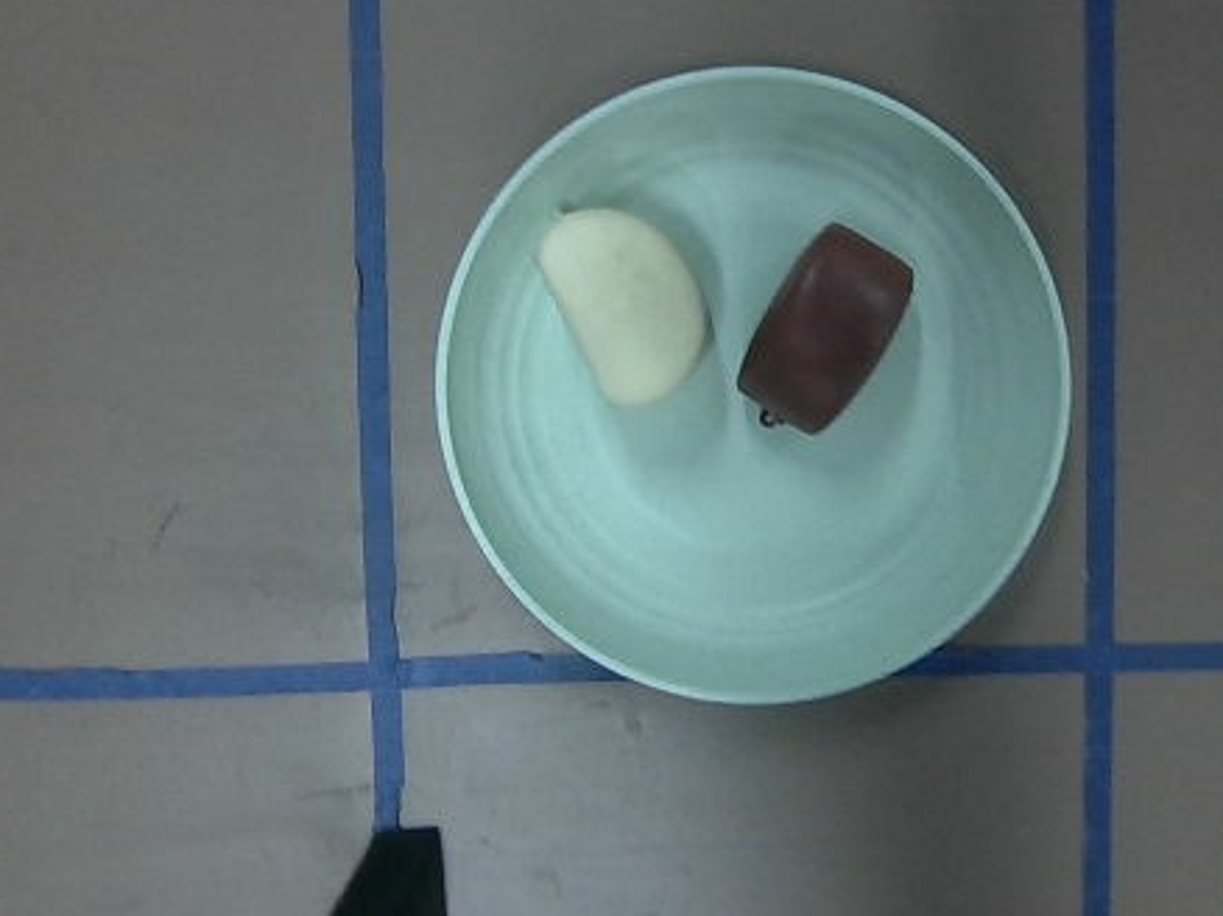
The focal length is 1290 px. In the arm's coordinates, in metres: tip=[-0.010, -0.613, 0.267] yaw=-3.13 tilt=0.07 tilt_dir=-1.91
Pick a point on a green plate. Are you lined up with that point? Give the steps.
Green plate: at (727, 559)
Where the gripper would land: (749, 527)
Offset right in the picture: about -0.008 m
Offset up in the picture: about -0.011 m
Picture right, in the arm's axes = (cos(yaw), sin(yaw)) = (cos(-3.13), sin(-3.13)) = (-1.000, -0.012)
Picture up, in the arm's axes = (-sin(yaw), cos(yaw)) = (0.012, -1.000)
Move = offset right * picture right + offset up * picture up = -0.008 * (-1.000, -0.012) + (-0.011) * (0.012, -1.000) = (0.008, 0.011) m
Target = tip + move = (-0.010, -0.613) + (0.008, 0.011) = (-0.002, -0.602) m
Length of the move = sqrt(0.008^2 + 0.011^2) = 0.014 m
Lined up (within 0.02 m)? 0.014 < 0.02, so yes
